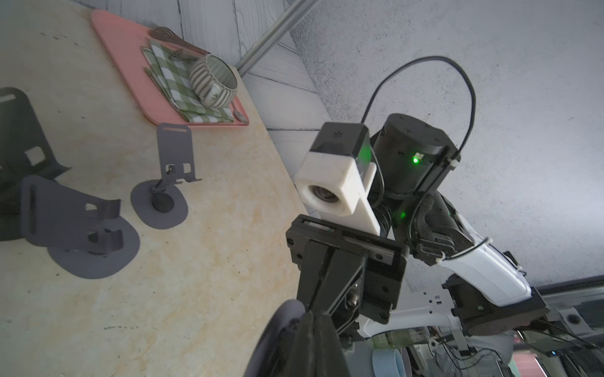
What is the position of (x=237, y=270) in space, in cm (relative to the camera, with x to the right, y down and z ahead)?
(-14.9, 13.9, 44.0)

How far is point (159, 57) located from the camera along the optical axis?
1.462ft

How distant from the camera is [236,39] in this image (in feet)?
2.047

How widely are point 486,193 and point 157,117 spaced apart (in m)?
0.809

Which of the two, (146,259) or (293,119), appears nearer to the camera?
(146,259)

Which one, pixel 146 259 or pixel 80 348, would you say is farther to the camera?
pixel 146 259

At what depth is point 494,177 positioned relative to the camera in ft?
1.860

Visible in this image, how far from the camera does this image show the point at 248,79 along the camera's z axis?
29.43 inches

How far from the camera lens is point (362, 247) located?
0.160m

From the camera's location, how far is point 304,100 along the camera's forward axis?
70.6cm

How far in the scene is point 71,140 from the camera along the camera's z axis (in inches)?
11.47

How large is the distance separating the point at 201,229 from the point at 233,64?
558mm

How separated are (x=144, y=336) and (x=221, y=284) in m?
0.132

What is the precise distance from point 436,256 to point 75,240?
0.359 meters

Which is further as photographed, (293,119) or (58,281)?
(293,119)

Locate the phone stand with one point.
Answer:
(277, 326)

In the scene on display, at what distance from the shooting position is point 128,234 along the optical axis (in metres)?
0.307

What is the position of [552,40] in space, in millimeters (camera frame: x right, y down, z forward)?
(535, -333, 467)
